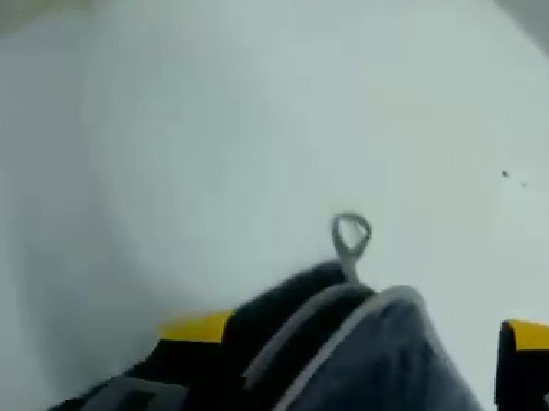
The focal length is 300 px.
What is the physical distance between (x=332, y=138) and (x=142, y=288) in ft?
0.549

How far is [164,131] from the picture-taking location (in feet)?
0.667

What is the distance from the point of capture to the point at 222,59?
23.8 centimetres

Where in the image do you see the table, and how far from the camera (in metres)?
[240,84], 0.230 metres

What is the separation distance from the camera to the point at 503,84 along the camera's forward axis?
0.316m

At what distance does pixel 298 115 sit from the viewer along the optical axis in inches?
8.90

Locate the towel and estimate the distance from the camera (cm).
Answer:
[355, 400], 13.6 cm

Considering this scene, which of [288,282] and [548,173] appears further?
[548,173]

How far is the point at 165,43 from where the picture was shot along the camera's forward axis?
0.778 feet

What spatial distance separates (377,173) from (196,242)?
137 millimetres

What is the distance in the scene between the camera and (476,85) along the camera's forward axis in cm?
29.5

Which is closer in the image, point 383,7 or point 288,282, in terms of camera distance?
point 288,282

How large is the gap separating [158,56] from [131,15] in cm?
8.7

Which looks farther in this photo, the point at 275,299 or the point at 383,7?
the point at 383,7

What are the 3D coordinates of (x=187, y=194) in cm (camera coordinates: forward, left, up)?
(18.9, 5.6, 0.6)

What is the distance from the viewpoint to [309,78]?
245 millimetres

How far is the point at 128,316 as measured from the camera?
0.505 feet

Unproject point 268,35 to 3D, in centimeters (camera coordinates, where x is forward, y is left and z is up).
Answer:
(26.0, 1.5, 16.0)

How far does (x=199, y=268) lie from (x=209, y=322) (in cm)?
7.7
